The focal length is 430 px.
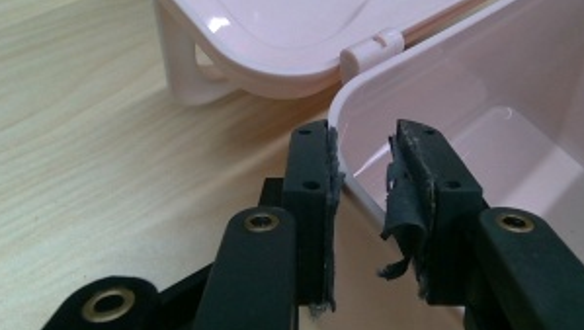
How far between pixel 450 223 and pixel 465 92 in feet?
0.533

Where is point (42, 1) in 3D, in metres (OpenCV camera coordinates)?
(-0.168, -0.111, 0.293)

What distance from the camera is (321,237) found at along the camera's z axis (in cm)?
8.1

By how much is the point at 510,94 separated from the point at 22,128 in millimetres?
303

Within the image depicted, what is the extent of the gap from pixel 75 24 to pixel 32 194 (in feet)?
0.408

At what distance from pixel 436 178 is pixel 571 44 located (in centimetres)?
21.8

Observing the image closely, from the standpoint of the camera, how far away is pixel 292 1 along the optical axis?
18.6 centimetres

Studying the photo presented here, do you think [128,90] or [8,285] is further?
[128,90]

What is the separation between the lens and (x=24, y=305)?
199 mm

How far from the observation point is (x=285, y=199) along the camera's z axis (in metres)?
0.081

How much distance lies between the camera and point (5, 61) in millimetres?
264

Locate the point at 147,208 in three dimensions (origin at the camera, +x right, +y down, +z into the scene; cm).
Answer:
(-7.4, 2.2, 22.7)

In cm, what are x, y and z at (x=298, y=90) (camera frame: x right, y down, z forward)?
(0.2, -2.3, 13.1)

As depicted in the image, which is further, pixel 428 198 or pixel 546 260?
pixel 428 198

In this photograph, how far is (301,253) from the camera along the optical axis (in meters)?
0.082

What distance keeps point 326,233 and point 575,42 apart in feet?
0.765

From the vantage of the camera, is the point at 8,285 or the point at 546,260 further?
the point at 8,285

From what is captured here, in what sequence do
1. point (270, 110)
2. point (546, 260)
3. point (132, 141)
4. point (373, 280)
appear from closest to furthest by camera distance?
point (546, 260) < point (373, 280) < point (132, 141) < point (270, 110)

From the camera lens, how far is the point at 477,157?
0.881ft

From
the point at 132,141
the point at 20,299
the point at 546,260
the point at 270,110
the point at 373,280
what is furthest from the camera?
the point at 270,110

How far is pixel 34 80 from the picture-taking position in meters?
0.258

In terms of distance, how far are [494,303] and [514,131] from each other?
0.252m

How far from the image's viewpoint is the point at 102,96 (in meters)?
0.259
